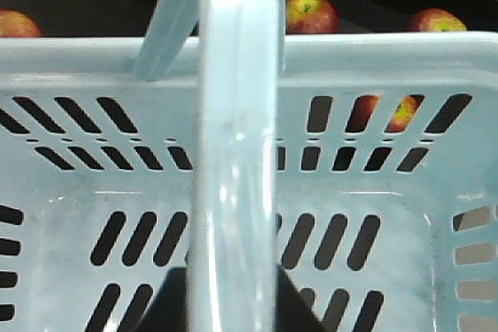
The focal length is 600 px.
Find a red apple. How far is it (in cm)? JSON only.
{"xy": [429, 20], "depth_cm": 63.6}
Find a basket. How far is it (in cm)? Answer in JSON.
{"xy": [453, 242], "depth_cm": 29.7}
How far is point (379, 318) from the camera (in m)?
0.31
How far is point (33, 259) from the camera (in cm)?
32.8
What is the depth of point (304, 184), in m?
0.33
